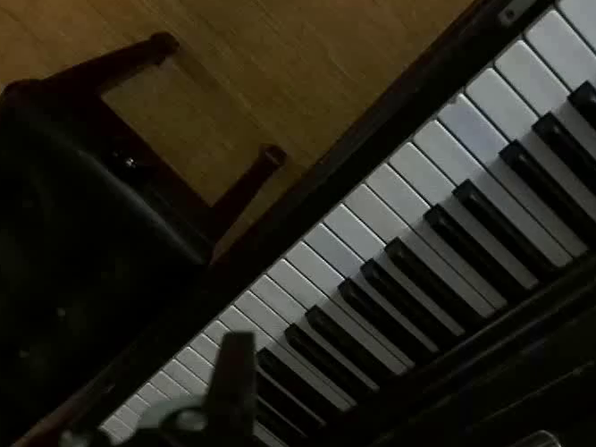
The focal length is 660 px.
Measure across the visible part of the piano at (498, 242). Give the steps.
Actual span ≈ 24.5 cm
Edge pixels: (402, 76), (571, 369)
Span in the image = √((571 − 402)² + (369 − 76)²) = 338 px
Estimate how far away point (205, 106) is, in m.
1.31
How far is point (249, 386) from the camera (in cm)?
13.7
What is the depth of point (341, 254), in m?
0.52
